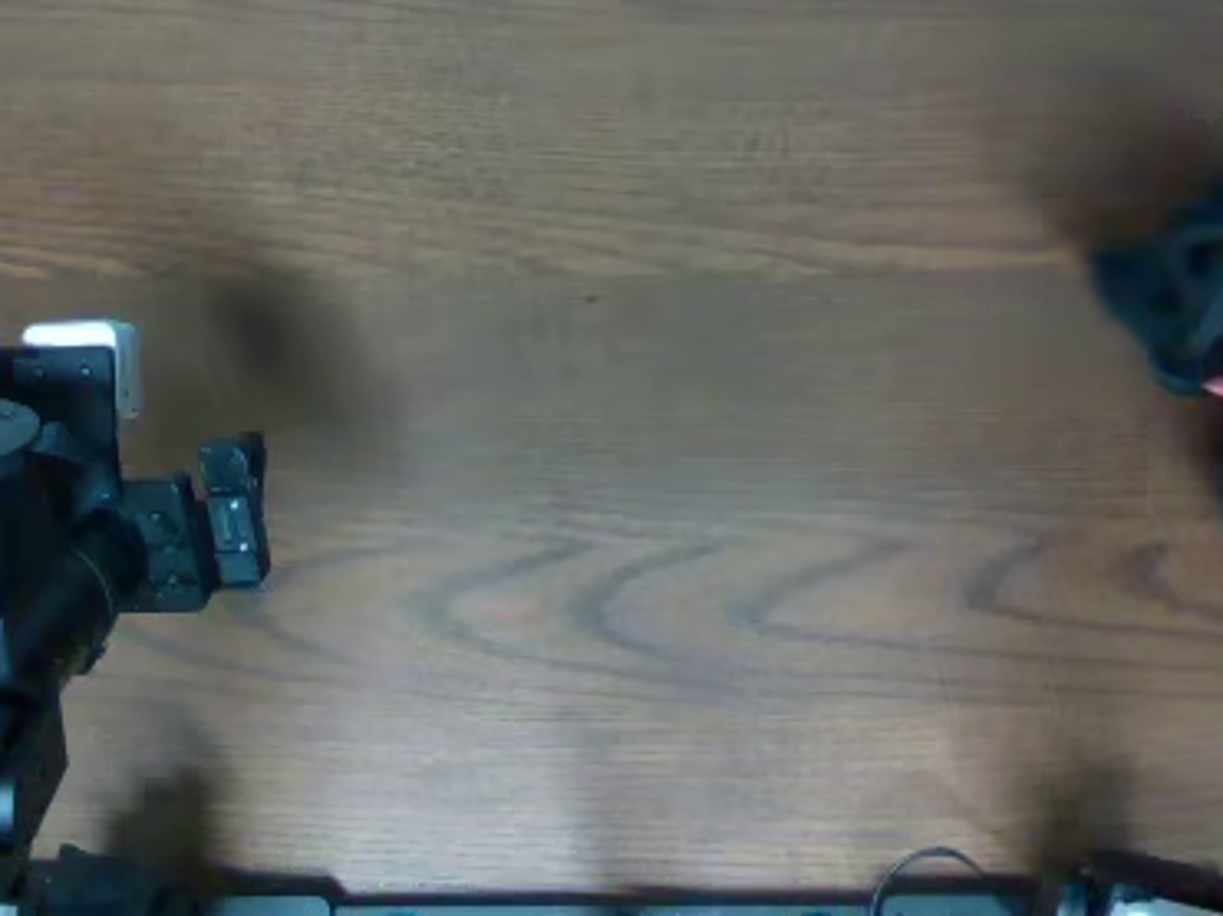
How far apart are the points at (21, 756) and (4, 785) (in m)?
0.011
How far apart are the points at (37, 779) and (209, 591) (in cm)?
15.1
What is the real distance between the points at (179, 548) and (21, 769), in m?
0.154
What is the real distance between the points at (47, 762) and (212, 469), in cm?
16.2
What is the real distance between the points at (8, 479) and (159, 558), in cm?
13.0
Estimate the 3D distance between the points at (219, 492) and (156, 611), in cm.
5.8
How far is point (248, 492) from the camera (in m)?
0.654
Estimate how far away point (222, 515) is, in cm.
65.4
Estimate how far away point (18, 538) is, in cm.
53.3
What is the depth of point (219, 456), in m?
0.649
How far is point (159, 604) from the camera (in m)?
0.654
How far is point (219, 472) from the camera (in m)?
0.653
